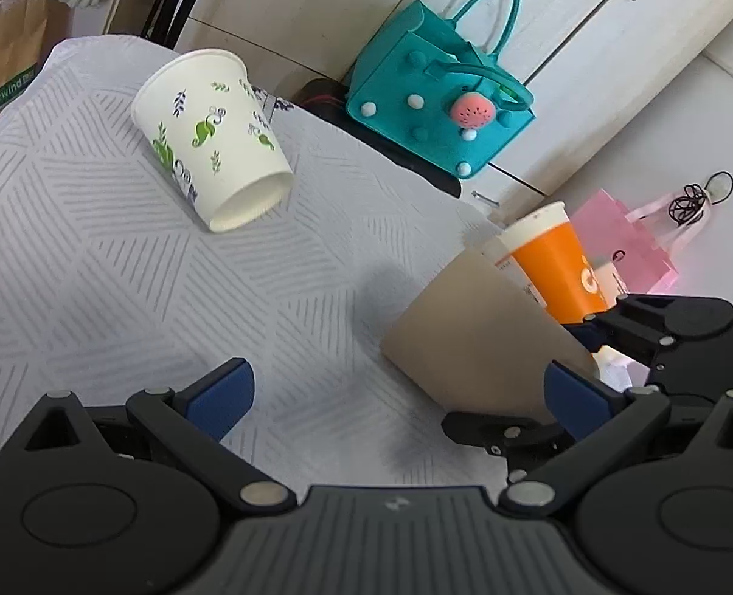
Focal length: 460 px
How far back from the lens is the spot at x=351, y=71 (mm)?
827 mm
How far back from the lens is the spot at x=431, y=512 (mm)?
59 mm
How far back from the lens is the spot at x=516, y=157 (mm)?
1081 mm
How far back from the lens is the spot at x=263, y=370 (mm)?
209 mm
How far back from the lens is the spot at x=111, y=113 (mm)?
226 mm
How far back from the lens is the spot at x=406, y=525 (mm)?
57 mm
